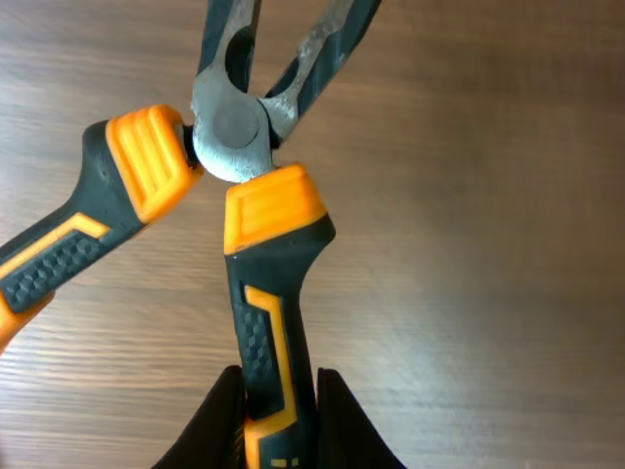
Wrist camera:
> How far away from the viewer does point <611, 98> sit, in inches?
6.8 inches
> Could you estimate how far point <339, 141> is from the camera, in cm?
16.6 centimetres
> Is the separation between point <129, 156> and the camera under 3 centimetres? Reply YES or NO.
NO
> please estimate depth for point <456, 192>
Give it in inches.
7.0 inches
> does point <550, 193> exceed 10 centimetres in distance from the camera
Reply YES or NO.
YES
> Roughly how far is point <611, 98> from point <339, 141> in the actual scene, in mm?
108 millimetres
